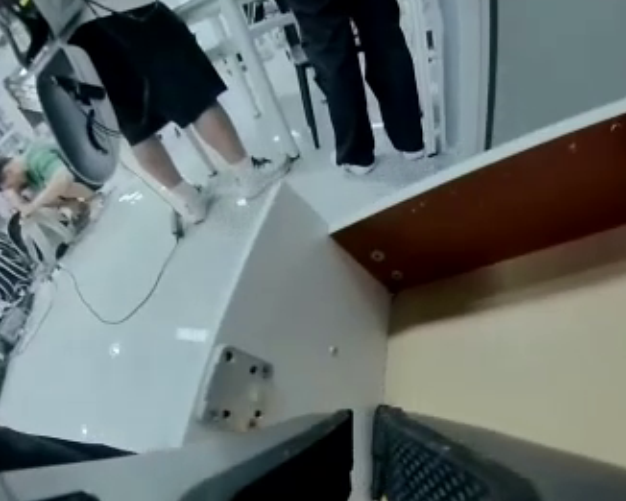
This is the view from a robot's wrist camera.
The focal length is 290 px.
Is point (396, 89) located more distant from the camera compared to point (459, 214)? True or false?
True.
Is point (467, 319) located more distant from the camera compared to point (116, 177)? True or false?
False.
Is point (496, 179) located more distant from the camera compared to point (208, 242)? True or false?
False.
